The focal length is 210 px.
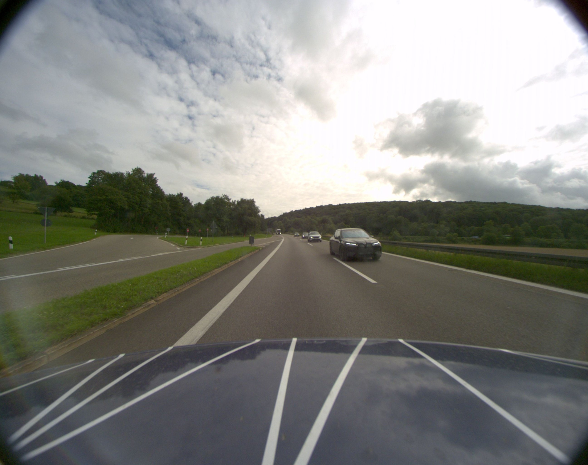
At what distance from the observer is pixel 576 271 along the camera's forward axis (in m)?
5.11

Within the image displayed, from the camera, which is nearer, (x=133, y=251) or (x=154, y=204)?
(x=133, y=251)

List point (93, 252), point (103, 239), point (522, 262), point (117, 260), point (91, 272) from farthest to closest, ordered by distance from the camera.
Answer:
point (103, 239) > point (93, 252) > point (117, 260) > point (91, 272) > point (522, 262)

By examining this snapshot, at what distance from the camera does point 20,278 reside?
780cm

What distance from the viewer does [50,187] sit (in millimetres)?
74502

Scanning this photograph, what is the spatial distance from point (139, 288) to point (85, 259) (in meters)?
11.1

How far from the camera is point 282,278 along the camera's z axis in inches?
297

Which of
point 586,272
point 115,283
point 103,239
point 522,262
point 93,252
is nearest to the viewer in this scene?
point 586,272

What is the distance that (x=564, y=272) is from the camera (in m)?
5.35

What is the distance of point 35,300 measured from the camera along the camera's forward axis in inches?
210

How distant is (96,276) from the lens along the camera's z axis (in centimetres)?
823

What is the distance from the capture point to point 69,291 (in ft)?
20.1

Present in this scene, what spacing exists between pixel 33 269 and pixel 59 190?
106m

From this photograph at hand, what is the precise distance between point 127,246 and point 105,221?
38.1 meters

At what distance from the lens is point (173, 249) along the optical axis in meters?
19.6

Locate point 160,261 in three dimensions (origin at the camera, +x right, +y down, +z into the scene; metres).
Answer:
(-8.10, 1.60, 12.38)

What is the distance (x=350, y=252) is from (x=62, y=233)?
3998 cm

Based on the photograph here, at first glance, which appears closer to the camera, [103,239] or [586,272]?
[586,272]

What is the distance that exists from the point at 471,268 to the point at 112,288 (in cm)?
1236

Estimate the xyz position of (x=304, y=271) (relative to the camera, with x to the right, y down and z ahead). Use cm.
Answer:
(41, 155, 864)

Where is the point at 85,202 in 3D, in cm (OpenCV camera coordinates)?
(-4414, -672, 4343)

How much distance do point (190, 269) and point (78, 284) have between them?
11.3 feet
